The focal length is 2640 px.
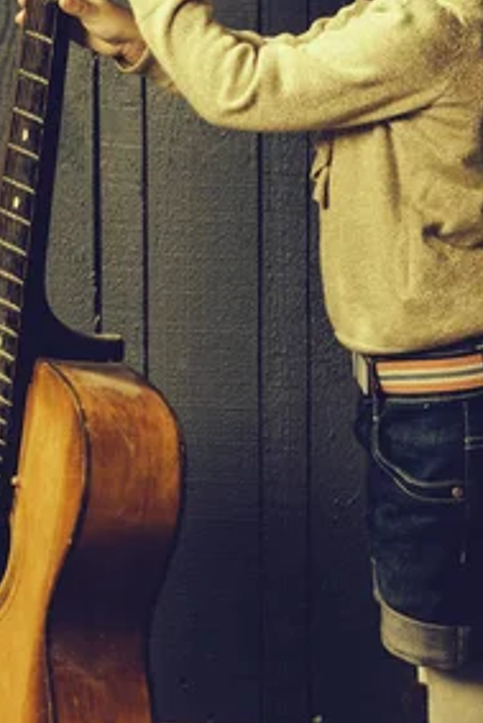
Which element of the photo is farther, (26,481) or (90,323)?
(90,323)

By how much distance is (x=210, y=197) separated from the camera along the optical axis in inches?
169

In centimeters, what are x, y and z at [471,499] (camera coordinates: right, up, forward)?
(32, -19, 367)

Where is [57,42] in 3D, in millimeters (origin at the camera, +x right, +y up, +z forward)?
(-254, 441, 3640)

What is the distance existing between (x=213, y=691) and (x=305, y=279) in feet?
2.41

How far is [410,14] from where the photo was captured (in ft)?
11.5

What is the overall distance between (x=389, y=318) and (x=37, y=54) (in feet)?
2.00

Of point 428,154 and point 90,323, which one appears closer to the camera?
point 428,154

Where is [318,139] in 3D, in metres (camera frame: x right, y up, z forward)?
(0.11, 0.31, 3.70)

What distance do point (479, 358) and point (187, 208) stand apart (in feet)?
2.65

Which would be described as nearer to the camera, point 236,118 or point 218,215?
point 236,118

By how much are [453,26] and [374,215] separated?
28 cm

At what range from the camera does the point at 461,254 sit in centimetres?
362

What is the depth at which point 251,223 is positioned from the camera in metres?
4.28

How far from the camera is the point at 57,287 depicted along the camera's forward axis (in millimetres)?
4366

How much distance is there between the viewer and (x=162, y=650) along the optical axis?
449 cm

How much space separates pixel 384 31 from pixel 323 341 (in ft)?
2.96

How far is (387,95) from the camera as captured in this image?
11.6ft

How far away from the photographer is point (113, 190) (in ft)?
14.2

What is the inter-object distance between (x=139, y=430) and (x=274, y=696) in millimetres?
976

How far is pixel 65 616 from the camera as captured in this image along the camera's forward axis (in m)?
3.66
